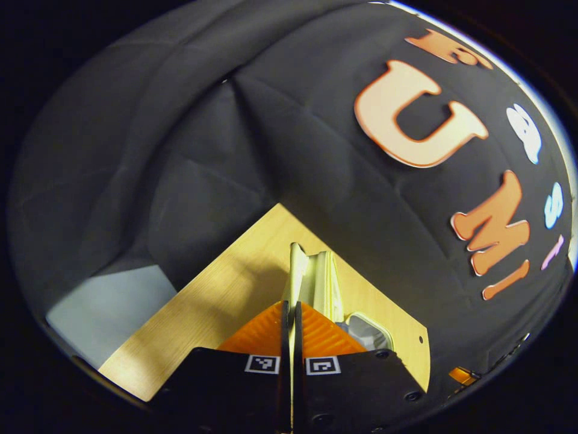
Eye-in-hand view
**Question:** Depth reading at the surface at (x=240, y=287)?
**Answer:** 0.343 m

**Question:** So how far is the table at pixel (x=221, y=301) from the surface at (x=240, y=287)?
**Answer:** 0.057 m

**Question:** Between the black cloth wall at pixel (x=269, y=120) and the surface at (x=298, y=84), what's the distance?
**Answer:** 0.161 m

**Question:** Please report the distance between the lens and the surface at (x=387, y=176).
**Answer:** 0.493 m

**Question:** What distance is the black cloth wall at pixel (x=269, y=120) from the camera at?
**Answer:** 0.524 m

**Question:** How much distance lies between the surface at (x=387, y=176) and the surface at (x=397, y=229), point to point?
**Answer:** 0.210 m

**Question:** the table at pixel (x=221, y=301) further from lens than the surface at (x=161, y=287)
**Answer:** No

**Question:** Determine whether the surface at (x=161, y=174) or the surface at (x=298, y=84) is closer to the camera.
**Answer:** The surface at (x=298, y=84)

